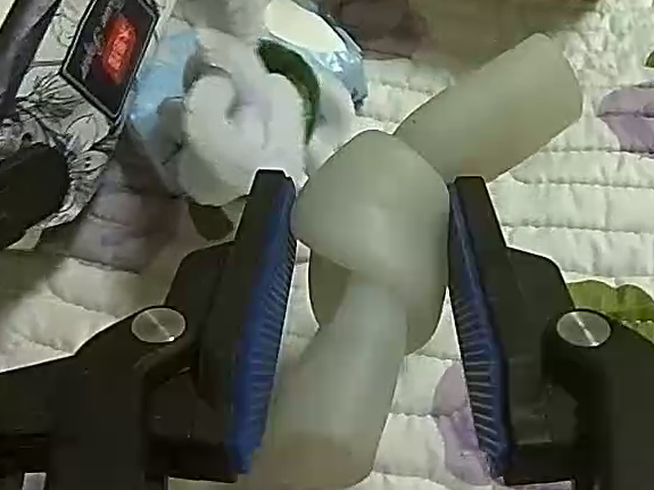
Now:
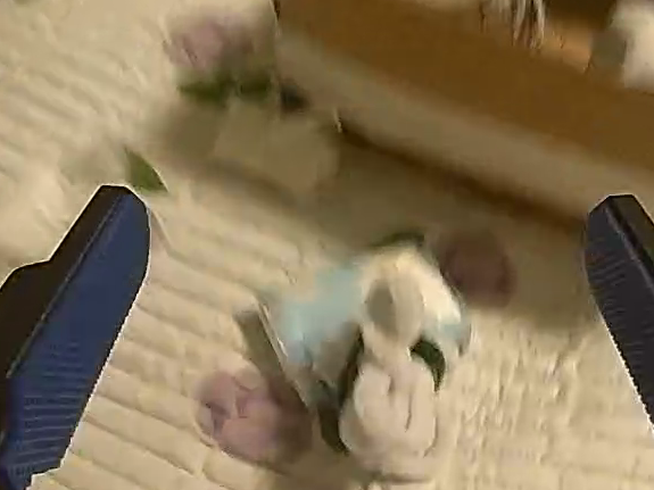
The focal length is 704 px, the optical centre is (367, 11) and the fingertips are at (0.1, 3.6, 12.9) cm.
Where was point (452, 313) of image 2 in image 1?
[336, 51]
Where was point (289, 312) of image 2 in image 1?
[141, 84]
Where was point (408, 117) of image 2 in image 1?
out of view
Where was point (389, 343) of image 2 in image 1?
[227, 43]
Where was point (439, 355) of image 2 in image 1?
[309, 73]
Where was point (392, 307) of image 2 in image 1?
out of view
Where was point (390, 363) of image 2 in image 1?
[232, 70]
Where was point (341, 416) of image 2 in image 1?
[179, 155]
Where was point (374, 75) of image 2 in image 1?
out of view
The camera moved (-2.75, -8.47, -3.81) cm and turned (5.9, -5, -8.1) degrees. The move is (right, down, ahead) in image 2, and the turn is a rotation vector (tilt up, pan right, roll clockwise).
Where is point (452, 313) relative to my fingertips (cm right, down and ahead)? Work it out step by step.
Match in image 1: (336, 51)
Lens distortion: too large to triangulate
Estimated depth ≈ 25.7 cm
Right of the camera ≈ 3.3 cm
Down from the camera ≈ 11.8 cm
Offset = (right, down, depth) − fingertips = (3.3, 11.8, 25.7) − (0.1, 3.6, 12.9) = (3.2, 8.2, 12.8) cm
Between the fingers? no
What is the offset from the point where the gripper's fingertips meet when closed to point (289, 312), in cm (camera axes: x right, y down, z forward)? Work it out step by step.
Match in image 1: (141, 84)
Lens distortion: too large to triangulate
Estimated depth ≈ 26.1 cm
Right of the camera ≈ -3.1 cm
Down from the camera ≈ 12.0 cm
Offset = (right, down, depth) − fingertips = (-3.1, 12.0, 26.1) − (0.1, 3.6, 12.9) = (-3.2, 8.4, 13.2) cm
Between the fingers? no
